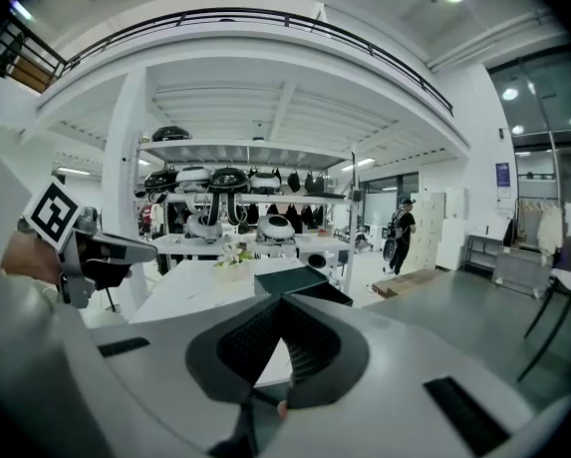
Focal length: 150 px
sensor-to-spot at <162, 300> distance (metres): 0.43
distance the spot at <162, 300> to the spot at <221, 154> (metres): 1.33
depth of the spot at <381, 124> (metres): 2.10
camera depth of the spot at <204, 272> (metres): 0.69
lens-to-spot at <280, 242> distance (metres): 1.28
the spot at <221, 154> distance from lens (metres): 1.30
the spot at <243, 115> camera distance (metres): 2.14
measured distance the spot at <381, 124> to the spot at <280, 242> (metres): 2.78
